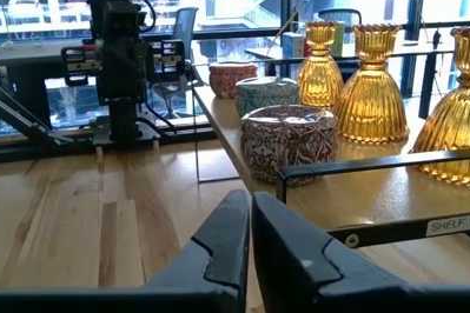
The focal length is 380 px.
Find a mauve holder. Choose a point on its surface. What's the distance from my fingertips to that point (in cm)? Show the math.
Where the fingertips would meet: pixel (254, 205), depth ~ 10.9 cm
Mauve holder: pixel (289, 144), depth ~ 21.6 cm
Forward = object depth - fingertip depth = 21.6 - 10.9 = 10.7 cm
Right of the fingertips ~ 3.0 cm
Down from the fingertips ~ -1.6 cm
Total distance = sqrt(forward**2 + right**2 + down**2) = sqrt(10.7**2 + 3.0**2 + (-1.6)**2) = 11.2 cm
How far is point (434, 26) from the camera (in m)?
4.125
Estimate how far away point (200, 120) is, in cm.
86.1
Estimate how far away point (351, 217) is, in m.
0.200
